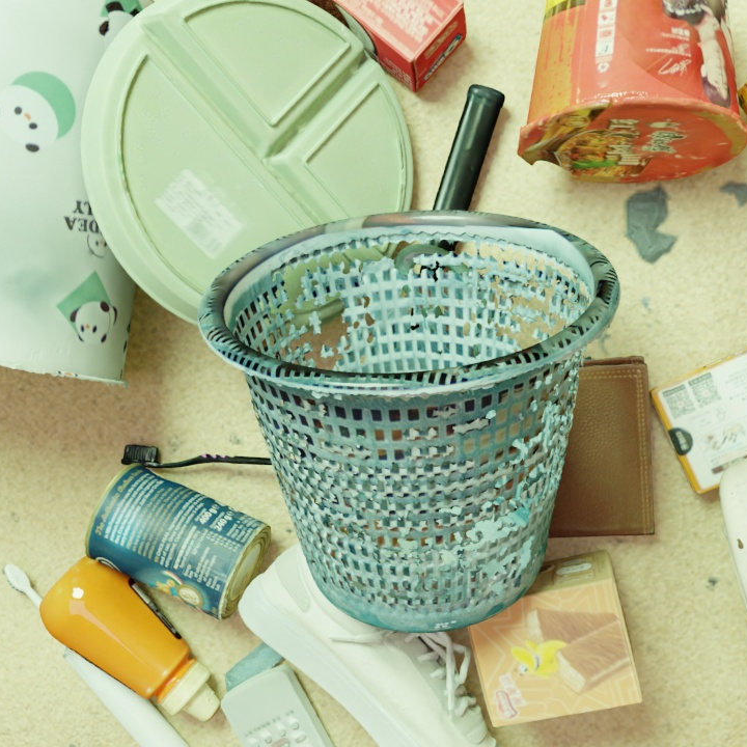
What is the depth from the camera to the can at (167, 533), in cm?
67.8
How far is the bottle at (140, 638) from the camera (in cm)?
69.7
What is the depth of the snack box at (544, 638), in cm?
62.1
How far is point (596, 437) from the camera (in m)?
0.626
